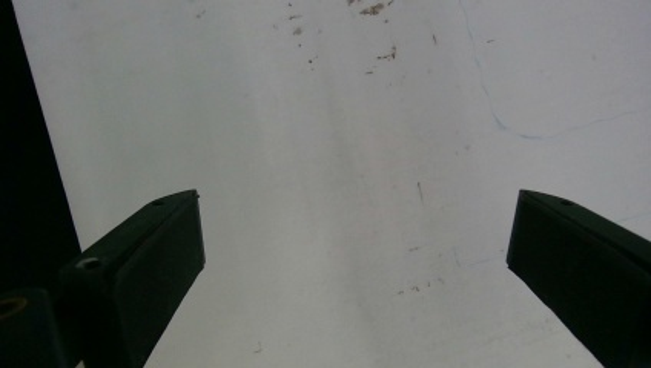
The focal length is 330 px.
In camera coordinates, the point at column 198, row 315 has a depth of 23 cm.
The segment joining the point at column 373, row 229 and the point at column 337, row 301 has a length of 6 cm.
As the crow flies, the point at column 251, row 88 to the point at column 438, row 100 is 13 cm.
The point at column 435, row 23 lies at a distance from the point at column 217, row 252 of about 22 cm.
